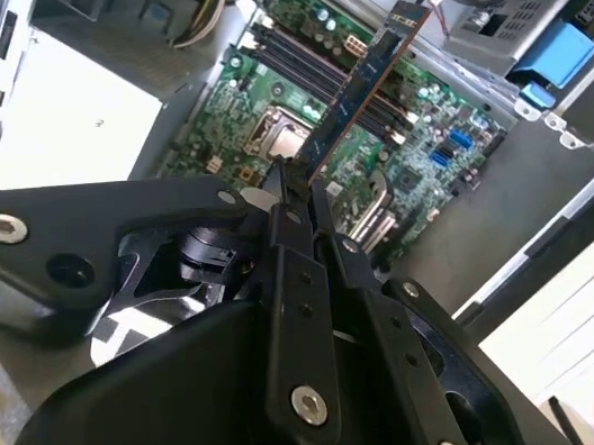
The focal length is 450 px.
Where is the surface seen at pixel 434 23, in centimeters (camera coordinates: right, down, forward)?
(11.7, -16.9, 37.2)

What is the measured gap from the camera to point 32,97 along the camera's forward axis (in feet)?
0.83

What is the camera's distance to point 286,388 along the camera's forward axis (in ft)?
0.21

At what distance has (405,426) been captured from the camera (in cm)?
6.9

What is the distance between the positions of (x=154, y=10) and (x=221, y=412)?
1.261ft

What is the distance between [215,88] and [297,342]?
1.156ft

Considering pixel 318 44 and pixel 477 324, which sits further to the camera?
pixel 318 44

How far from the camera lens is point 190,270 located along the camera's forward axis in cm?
10.6

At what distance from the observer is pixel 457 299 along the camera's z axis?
350 mm

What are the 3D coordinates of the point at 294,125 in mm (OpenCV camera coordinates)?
(-3, -88, 398)

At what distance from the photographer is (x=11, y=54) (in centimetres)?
23.4

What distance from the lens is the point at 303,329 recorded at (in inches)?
3.03

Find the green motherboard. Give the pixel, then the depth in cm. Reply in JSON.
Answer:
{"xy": [396, 130], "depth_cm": 38.9}

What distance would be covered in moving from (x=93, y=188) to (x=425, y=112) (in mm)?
354

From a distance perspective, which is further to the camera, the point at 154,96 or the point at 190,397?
the point at 154,96

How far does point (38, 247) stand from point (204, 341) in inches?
1.18

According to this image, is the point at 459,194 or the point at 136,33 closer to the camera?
the point at 136,33

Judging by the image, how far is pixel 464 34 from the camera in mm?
340
